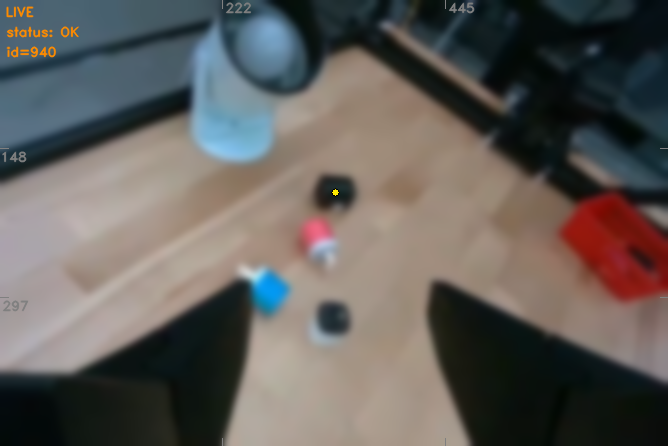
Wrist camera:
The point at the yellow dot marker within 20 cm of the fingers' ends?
No

